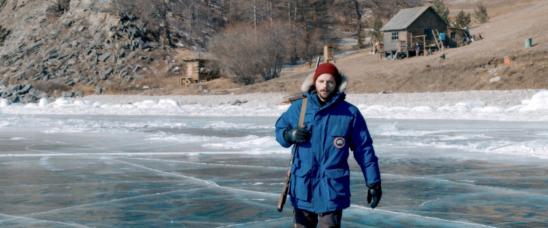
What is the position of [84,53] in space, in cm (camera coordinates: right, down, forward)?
(-1773, -565, 5291)

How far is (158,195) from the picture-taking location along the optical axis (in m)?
6.62

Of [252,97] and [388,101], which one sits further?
[252,97]

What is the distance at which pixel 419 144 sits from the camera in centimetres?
1126

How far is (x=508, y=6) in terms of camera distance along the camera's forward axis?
76.4m

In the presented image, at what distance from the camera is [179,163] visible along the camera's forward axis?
9273 mm

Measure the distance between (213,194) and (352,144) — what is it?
3.18 m

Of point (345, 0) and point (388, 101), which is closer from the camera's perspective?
point (388, 101)

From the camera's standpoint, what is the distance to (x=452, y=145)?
36.7 ft

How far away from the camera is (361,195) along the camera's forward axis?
659cm

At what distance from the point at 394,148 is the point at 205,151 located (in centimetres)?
365

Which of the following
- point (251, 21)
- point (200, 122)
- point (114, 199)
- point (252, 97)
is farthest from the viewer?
point (251, 21)

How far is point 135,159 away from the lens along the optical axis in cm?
973

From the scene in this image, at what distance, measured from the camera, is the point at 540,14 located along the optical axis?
5022 centimetres

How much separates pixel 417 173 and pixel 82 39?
5157cm

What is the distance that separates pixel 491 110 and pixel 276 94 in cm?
1677

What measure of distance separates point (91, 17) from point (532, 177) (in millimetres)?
54996

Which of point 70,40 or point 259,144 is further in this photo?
point 70,40

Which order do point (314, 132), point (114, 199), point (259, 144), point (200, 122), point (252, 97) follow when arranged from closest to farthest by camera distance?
point (314, 132) → point (114, 199) → point (259, 144) → point (200, 122) → point (252, 97)

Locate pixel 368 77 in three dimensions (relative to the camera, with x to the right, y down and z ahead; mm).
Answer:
(6160, -2388, 36781)

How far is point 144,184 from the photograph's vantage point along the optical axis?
7.36m

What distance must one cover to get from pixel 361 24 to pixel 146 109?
1931 inches

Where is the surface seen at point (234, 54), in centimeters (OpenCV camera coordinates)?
(-301, -456, 4306)
